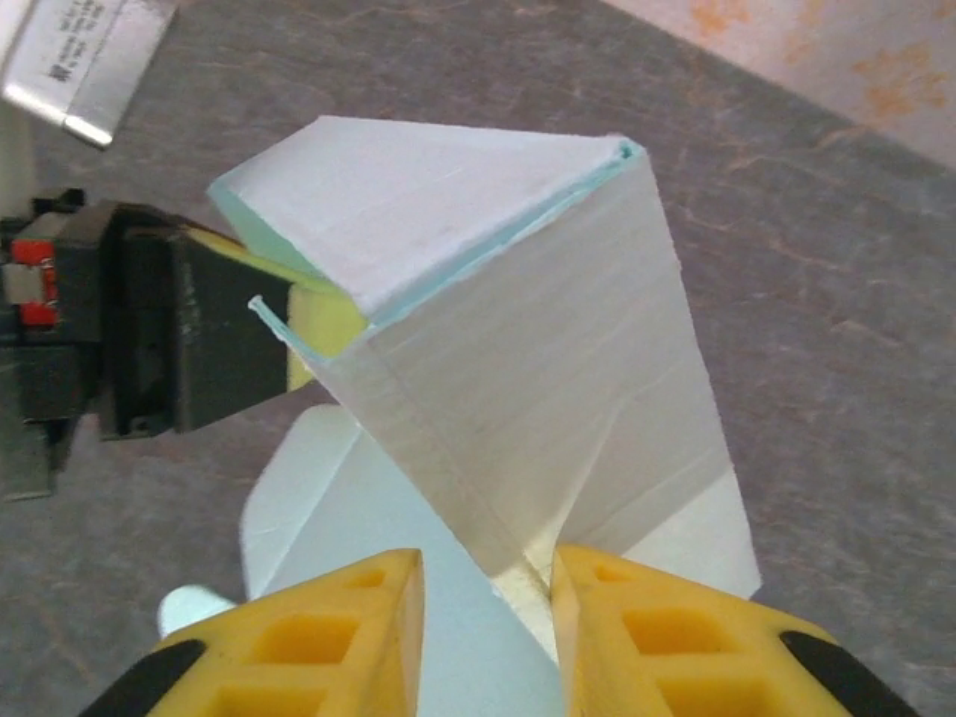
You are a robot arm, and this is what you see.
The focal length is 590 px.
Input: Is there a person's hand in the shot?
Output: No, no hand visible.
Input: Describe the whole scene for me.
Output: Two grippers are working around a folded, off-white sheet-like piece with pale blue-green edges, above a grey veined surface. The near gripper has yellow fingers at the bottom of the frame, and a dark one with yellow-green tips reaches in from the left. A pale blue piece sits below the folded one, with a labelled silver item at top left and a pale surface with orange markings at top right.
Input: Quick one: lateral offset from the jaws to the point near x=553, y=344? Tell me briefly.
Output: Estimate: 0.4 inches to the right.
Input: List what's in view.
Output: Yellow gripper fingers, a second dark gripper with yellow-green tips, folded white and pale-blue card-like pieces, a silver item with a printed label, and a grey veined surface.
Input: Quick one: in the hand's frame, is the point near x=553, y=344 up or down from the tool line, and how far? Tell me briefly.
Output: Just 1.4 inches up.
